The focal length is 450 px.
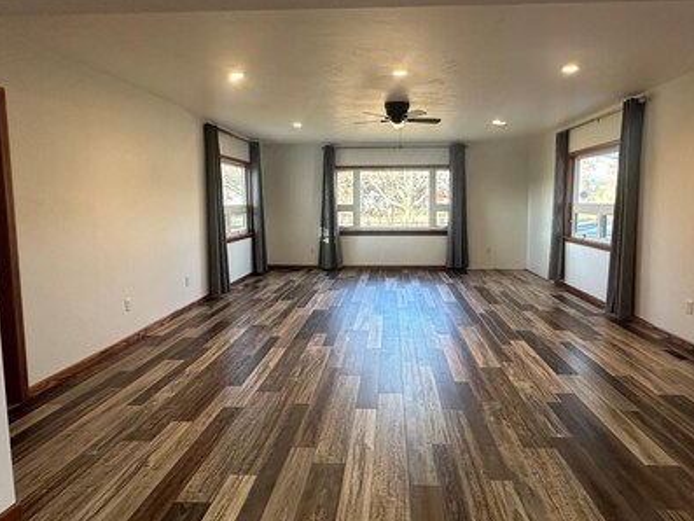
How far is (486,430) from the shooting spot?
253 centimetres

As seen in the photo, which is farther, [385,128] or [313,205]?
[313,205]

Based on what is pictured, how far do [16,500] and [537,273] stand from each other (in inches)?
286

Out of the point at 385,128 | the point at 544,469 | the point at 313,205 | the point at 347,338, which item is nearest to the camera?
the point at 544,469

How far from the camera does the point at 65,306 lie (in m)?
3.48

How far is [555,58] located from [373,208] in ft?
17.1

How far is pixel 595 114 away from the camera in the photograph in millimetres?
5169

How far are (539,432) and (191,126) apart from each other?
16.2 ft

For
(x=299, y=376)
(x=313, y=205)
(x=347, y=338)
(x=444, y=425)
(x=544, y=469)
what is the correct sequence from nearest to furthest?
(x=544, y=469) < (x=444, y=425) < (x=299, y=376) < (x=347, y=338) < (x=313, y=205)

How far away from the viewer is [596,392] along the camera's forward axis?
2.97m

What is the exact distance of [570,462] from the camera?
2211mm

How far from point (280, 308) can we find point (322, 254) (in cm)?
277

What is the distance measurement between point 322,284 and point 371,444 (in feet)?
15.2

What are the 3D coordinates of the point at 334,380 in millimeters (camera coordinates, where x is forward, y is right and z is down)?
(3302, -76, 866)

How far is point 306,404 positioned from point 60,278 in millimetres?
2066

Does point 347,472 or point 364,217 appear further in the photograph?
point 364,217

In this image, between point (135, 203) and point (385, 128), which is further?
point (385, 128)

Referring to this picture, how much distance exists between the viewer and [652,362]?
136 inches

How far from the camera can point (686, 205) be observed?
374 cm

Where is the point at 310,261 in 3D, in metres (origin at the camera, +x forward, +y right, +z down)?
(8.44, -0.66, 0.00)

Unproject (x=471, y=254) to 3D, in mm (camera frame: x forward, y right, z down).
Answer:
(8088, 2304, -123)

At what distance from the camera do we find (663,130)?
4022 mm

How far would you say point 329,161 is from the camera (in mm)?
7855
